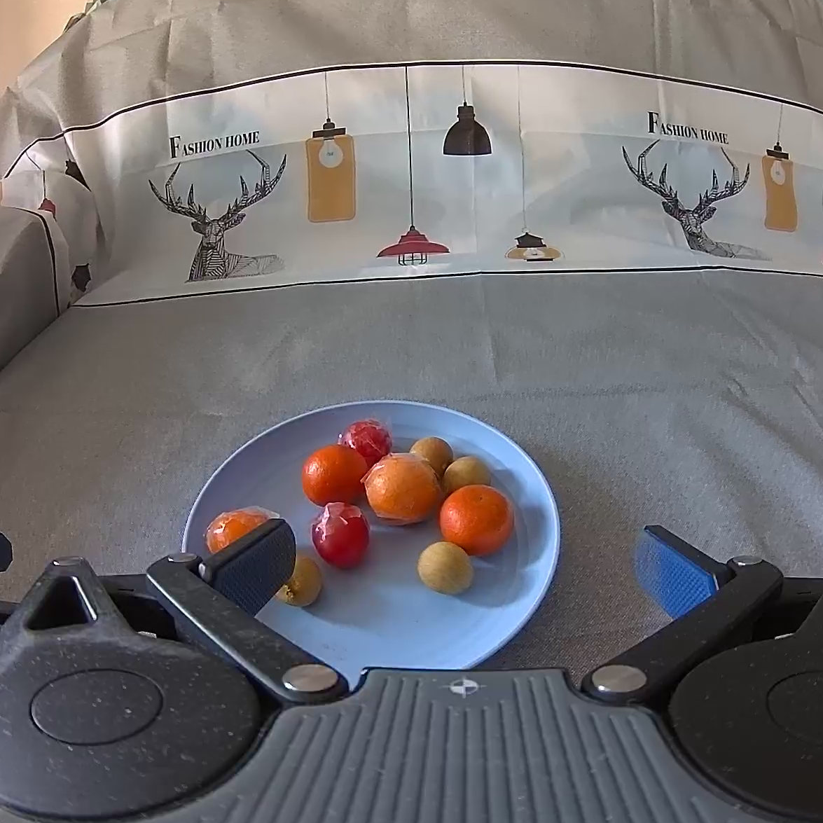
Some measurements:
From the look of it, the small round olive-brown fruit near (468,469) is 29.4cm from the camera.
For the orange near (476,516), the width is 3.7cm.
The small round yellow-brown fruit near (445,567) measures 2.7cm across.
